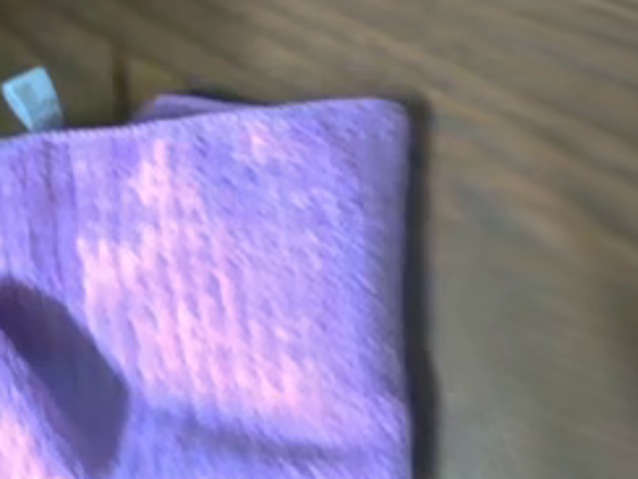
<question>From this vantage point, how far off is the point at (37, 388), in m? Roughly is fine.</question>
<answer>Its depth is about 0.24 m.</answer>
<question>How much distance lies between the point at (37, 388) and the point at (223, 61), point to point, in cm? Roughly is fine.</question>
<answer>Looks like 14 cm.</answer>
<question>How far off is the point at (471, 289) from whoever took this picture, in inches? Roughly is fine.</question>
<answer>About 11 in from the camera.</answer>
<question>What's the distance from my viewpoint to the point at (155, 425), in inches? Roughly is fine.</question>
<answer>The camera is 10 in from the point at (155, 425).</answer>
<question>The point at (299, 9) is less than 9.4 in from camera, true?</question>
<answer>Nope.</answer>
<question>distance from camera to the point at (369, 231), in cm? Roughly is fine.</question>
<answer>It's 25 cm away.</answer>
